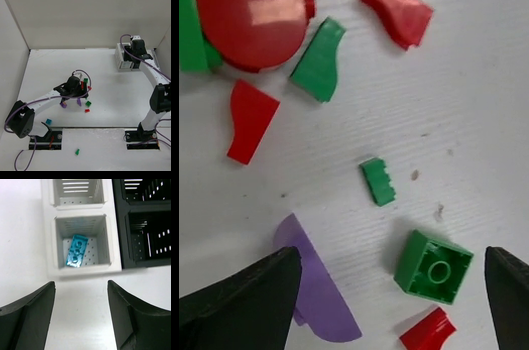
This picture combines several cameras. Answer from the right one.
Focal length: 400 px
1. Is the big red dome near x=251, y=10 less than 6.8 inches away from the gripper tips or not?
yes
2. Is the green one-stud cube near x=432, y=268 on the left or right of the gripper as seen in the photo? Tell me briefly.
Hmm, right.
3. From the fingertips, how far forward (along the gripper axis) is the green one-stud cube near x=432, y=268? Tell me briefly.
The green one-stud cube near x=432, y=268 is 1.3 inches ahead.
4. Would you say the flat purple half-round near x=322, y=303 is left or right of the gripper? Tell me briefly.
The flat purple half-round near x=322, y=303? left.
